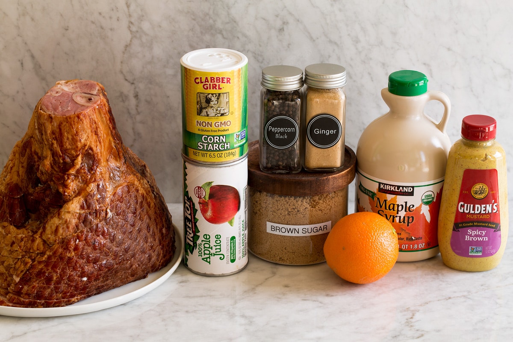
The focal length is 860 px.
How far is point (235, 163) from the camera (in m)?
0.903
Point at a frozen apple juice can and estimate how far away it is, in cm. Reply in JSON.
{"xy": [215, 216], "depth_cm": 92.1}
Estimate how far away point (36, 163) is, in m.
0.874
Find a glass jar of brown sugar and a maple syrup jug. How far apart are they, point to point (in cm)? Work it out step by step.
Glass jar of brown sugar: at (295, 210), depth ≈ 93.8 cm
Maple syrup jug: at (405, 164), depth ≈ 92.2 cm
Difference in the image plane ≈ 12.8 cm
Depth difference = 93.8 - 92.2 = 1.6 cm
Distance = sqrt(difference in the image plane^2 + depth difference^2) = sqrt(12.8^2 + 1.6^2) = 12.9 cm
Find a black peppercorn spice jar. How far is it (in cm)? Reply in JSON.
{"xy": [280, 119], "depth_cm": 91.2}
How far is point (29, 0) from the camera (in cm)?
98.3
